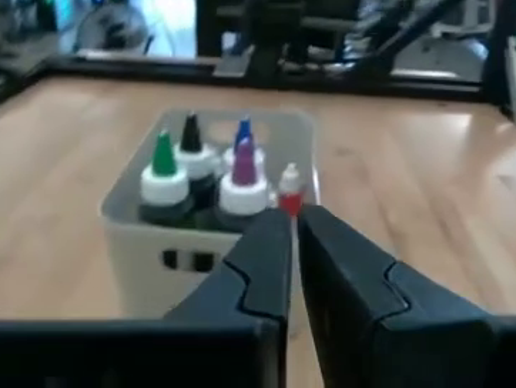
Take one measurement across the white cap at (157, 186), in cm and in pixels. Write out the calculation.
Physical span ≈ 2.7 cm
Edges: (141, 186), (188, 186)
Span in the image = 188 − 141 = 47 px
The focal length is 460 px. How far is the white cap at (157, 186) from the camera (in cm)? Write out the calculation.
Depth = focal length × physical span ÷ span in the image = 460 × 2.7 ÷ 47 = 26.4 cm
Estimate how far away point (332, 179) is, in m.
0.484
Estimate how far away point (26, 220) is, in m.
0.401
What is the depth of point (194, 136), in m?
0.296
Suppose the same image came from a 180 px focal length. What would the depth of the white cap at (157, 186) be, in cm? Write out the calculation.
Depth = focal length × physical span ÷ span in the image = 180 × 2.7 ÷ 47 = 10.3 cm
